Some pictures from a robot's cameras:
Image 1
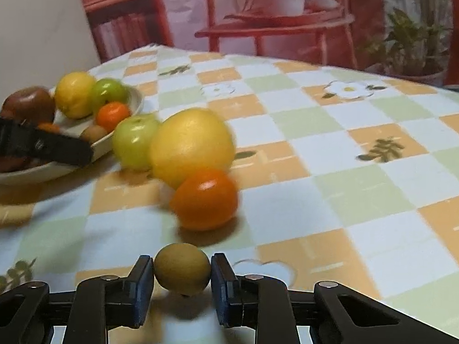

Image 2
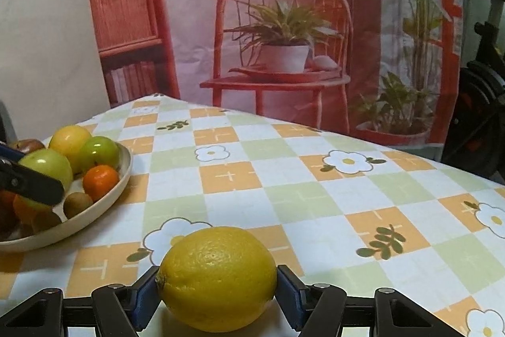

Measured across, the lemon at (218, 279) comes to 2.0 in.
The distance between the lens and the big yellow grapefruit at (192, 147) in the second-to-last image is 8.5 in.
